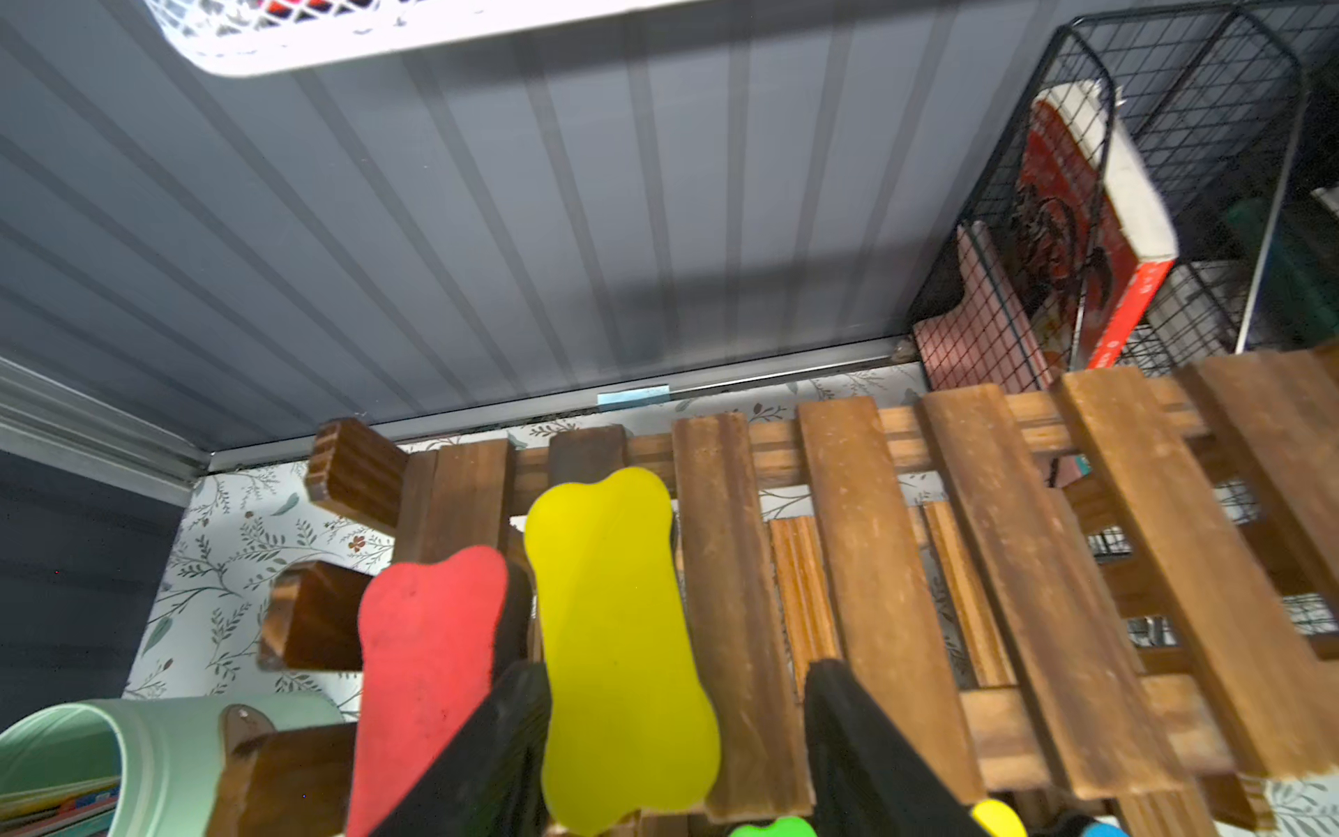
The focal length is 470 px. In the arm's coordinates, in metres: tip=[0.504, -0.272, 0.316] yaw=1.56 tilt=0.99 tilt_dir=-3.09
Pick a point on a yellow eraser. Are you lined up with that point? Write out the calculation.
Yellow eraser: pixel (616, 638)
Going straight down, the gripper lands at: (672, 684)
Error right in the picture ≈ -0.013 m
Error up in the picture ≈ 0.009 m
Picture right, in the arm's axes = (cos(yaw), sin(yaw)) = (cos(1.56), sin(1.56)) = (0.011, 1.000)
Picture up, in the arm's axes = (-sin(yaw), cos(yaw)) = (-1.000, 0.011)
Move = error right × picture right + error up × picture up = -0.013 × (0.011, 1.000) + 0.009 × (-1.000, 0.011) = (-0.009, -0.013) m
New position = tip + move = (0.504, -0.272) + (-0.009, -0.013) = (0.495, -0.285) m
Length of the move = √((-0.009)² + (-0.013)²) = 0.016 m
Lined up (within 0.02 m)? 0.016 < 0.02, so yes
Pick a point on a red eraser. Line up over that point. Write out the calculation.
Red eraser: pixel (427, 680)
Going straight down, the gripper lands at: (672, 684)
Error right in the picture ≈ -0.058 m
Error up in the picture ≈ 0.001 m
Picture right, in the arm's axes = (cos(yaw), sin(yaw)) = (cos(1.56), sin(1.56)) = (0.011, 1.000)
Picture up, in the arm's axes = (-sin(yaw), cos(yaw)) = (-1.000, 0.011)
Move = error right × picture right + error up × picture up = -0.058 × (0.011, 1.000) + 0.001 × (-1.000, 0.011) = (-0.002, -0.058) m
New position = tip + move = (0.504, -0.272) + (-0.002, -0.058) = (0.502, -0.330) m
Length of the move = √((-0.002)² + (-0.058)²) = 0.058 m
Lined up to begin with (within 0.02 m)? 0.058 ≥ 0.02, so no
